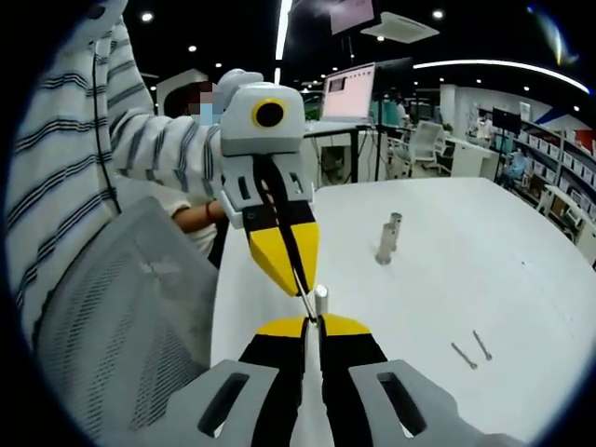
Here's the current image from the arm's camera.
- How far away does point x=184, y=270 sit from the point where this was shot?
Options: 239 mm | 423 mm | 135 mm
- 239 mm
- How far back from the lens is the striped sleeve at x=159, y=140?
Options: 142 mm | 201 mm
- 201 mm
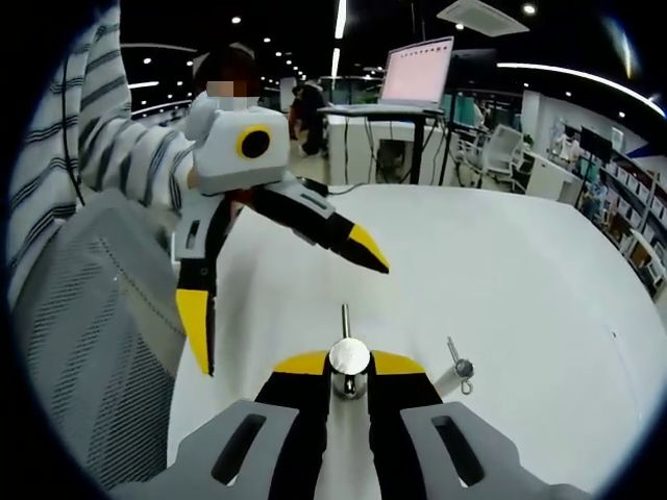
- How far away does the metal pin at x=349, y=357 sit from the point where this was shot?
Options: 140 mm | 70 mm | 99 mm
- 99 mm
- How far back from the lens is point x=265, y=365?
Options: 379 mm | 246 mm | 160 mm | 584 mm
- 160 mm
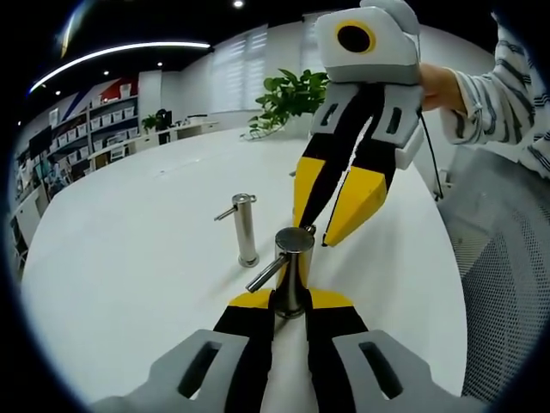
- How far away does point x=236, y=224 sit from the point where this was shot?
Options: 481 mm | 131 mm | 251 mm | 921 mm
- 131 mm
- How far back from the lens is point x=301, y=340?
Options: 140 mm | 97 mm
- 97 mm
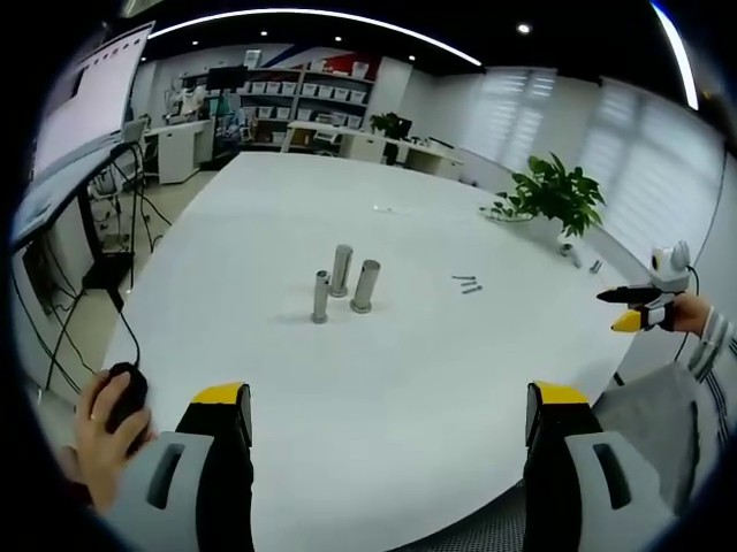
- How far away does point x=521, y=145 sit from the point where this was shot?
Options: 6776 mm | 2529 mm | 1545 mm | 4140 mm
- 2529 mm
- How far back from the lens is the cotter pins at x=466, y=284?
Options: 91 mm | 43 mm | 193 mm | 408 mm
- 408 mm
